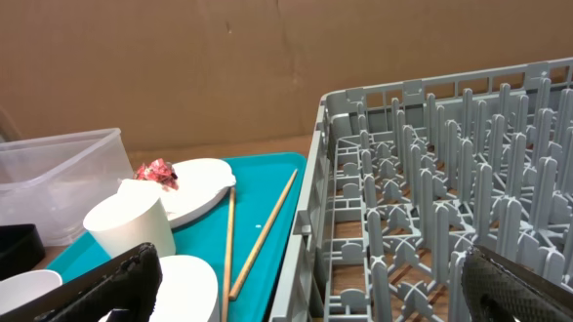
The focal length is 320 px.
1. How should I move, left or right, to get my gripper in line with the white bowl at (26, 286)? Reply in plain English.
Confirmed: left.
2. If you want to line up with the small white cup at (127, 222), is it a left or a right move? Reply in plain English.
For the small white cup at (127, 222), it's left.
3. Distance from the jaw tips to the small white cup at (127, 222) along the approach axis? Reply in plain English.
About 0.179 m, forward only.
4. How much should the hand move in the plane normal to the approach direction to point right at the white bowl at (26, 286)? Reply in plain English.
To center the white bowl at (26, 286) on the tool axis, the gripper moves 0.297 m left and 0.200 m down.
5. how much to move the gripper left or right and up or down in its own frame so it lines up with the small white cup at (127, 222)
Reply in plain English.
Move the gripper 0.182 m left and 0.129 m down.
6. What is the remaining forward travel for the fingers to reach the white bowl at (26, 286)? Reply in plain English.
That'd be 0.164 m.
